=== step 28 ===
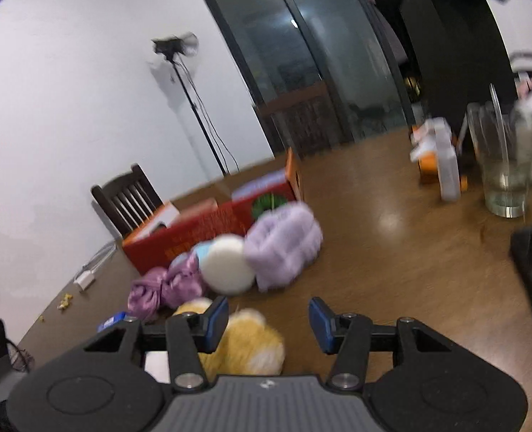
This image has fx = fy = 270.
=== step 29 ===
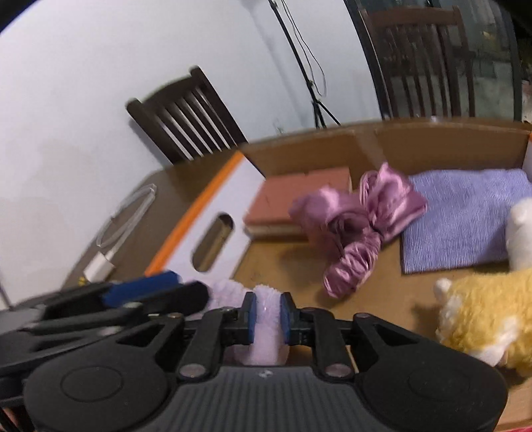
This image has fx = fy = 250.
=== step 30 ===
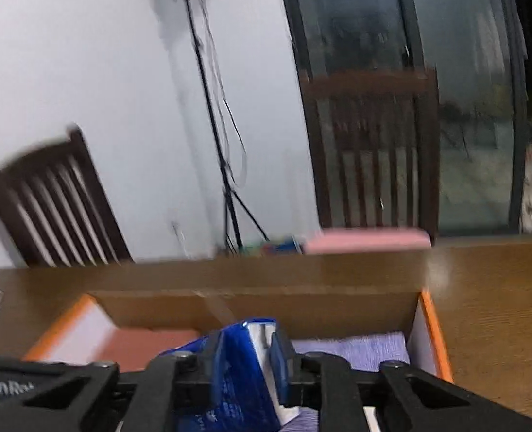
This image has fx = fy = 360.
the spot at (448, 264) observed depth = 0.412 m
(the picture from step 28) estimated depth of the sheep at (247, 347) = 0.152 m
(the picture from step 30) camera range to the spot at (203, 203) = 1.958 m
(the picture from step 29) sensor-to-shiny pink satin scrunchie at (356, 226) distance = 0.152 m
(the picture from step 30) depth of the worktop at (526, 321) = 0.291 m
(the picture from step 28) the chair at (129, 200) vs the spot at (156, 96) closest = the chair at (129, 200)
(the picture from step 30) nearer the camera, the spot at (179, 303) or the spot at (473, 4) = the spot at (179, 303)
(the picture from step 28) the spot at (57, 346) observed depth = 0.349 m
